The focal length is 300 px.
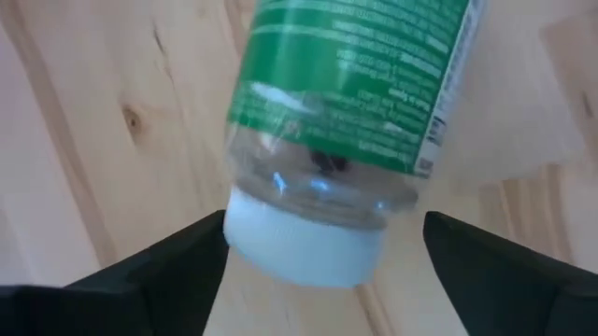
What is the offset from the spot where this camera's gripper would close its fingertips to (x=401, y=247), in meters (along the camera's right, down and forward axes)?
(0.031, 0.012, 0.014)

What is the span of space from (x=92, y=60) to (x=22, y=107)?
0.159ft

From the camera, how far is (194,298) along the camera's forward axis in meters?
0.08

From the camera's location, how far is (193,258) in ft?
0.26

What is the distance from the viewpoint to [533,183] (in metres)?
0.11

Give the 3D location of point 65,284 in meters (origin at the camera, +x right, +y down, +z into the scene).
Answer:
(-0.123, 0.059, 0.156)

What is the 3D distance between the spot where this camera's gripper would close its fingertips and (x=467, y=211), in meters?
0.06

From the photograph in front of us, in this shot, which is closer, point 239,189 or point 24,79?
point 239,189

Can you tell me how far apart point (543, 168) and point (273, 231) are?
0.342 ft

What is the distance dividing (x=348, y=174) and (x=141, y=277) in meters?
0.05

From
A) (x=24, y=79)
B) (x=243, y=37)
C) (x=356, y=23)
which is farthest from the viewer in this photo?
(x=24, y=79)

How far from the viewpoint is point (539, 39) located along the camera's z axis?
4.32 inches

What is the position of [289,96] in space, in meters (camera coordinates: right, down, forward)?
(-0.003, -0.018, 0.072)

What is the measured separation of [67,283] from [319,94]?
17.0 cm

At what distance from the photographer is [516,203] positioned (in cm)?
11.4

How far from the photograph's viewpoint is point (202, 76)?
0.14 m

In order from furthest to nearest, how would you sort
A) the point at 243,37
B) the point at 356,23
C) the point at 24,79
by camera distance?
the point at 24,79 > the point at 243,37 > the point at 356,23

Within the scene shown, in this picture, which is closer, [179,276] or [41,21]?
[179,276]

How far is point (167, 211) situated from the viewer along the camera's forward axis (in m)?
0.14

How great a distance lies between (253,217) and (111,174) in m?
0.10

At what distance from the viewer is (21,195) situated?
15.8 centimetres

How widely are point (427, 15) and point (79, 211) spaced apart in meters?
0.17

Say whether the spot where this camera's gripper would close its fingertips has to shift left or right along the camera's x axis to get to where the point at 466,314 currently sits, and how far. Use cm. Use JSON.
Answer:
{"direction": "right", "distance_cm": 3.6}

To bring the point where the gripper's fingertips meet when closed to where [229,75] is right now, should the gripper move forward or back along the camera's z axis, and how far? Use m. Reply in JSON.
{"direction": "forward", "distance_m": 0.023}

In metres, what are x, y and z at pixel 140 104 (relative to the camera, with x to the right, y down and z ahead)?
(-0.076, -0.032, 0.142)

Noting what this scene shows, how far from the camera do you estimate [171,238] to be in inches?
3.22
